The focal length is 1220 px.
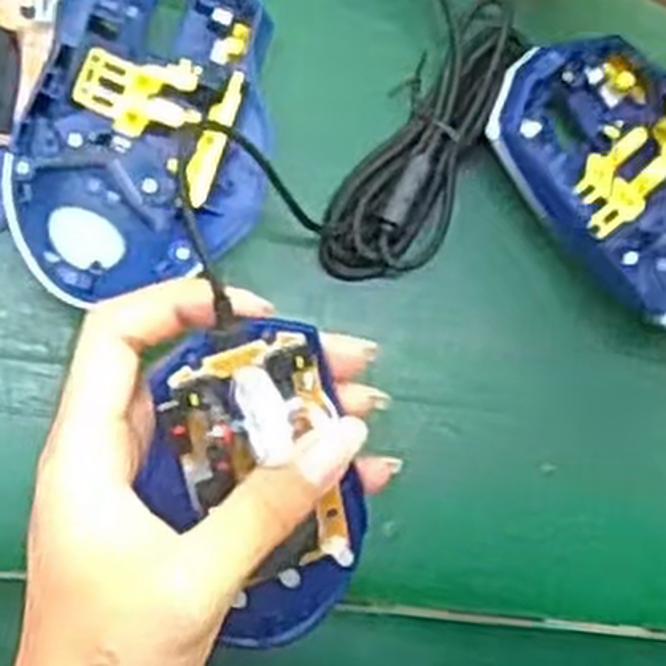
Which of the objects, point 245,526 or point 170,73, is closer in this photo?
point 245,526

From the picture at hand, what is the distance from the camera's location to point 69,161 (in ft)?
1.262

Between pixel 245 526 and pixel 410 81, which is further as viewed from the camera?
pixel 410 81

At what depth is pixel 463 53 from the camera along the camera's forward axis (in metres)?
0.419

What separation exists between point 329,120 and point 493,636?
0.605 ft

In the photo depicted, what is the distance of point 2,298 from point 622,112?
0.217m

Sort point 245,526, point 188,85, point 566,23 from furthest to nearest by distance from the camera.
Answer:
1. point 566,23
2. point 188,85
3. point 245,526

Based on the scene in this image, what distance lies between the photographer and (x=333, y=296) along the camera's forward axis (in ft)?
1.349

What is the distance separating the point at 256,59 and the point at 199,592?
0.557 feet

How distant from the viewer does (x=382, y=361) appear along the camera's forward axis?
41.4 cm

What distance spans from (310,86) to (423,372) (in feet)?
0.345

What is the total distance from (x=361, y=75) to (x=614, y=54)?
0.273ft

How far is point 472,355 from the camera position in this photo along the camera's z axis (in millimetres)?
425

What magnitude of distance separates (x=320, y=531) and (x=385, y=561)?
0.051 meters

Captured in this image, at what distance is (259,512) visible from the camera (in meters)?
0.328

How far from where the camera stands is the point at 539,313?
0.433m

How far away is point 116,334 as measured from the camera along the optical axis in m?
0.333

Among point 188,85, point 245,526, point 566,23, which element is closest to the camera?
point 245,526

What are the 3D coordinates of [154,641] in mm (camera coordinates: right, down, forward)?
(-47, 81, 317)

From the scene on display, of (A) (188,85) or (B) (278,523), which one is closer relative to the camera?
(B) (278,523)

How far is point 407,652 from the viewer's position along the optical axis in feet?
1.328

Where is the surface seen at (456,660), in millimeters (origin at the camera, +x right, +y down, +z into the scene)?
(42, 111, 412)

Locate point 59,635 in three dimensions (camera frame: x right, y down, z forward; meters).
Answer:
(-0.074, 0.081, 0.323)
